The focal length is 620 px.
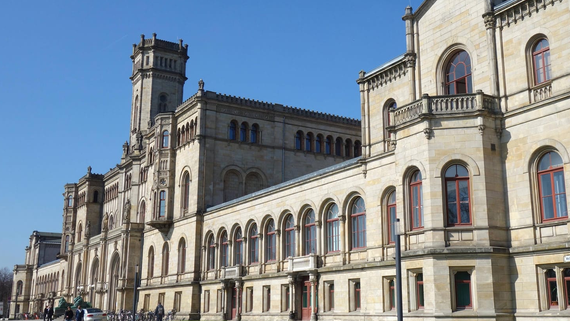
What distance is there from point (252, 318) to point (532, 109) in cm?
2659

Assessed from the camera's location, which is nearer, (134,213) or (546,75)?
(546,75)

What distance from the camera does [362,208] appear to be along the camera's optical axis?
36.7 meters

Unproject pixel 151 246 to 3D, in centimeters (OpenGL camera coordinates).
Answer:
(-1406, -907, -6566)

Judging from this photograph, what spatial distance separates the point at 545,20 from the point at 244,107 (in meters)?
35.1

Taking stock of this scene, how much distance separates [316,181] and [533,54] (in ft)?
56.5

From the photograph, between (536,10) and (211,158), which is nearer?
(536,10)

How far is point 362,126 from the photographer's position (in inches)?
1455

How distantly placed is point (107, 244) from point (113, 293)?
25.6ft

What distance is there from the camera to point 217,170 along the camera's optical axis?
2224 inches

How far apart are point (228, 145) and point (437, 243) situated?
32.9 meters

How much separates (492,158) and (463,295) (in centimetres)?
640

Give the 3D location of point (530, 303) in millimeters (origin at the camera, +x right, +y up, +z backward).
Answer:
(10434, -6083, -25701)

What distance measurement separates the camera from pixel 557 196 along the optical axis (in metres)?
25.7

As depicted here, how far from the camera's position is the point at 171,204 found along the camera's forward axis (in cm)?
6076

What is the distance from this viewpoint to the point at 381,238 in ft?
110

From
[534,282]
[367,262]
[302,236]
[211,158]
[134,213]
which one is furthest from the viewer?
[134,213]

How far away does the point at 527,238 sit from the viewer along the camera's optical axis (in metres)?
26.4

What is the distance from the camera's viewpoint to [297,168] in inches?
2373

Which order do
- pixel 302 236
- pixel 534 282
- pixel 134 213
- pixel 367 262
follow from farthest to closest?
pixel 134 213
pixel 302 236
pixel 367 262
pixel 534 282

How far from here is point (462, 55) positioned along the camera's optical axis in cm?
3127

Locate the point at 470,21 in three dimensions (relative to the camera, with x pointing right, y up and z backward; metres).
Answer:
(9.37, 7.00, -30.63)

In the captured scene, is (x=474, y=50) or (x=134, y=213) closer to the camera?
(x=474, y=50)
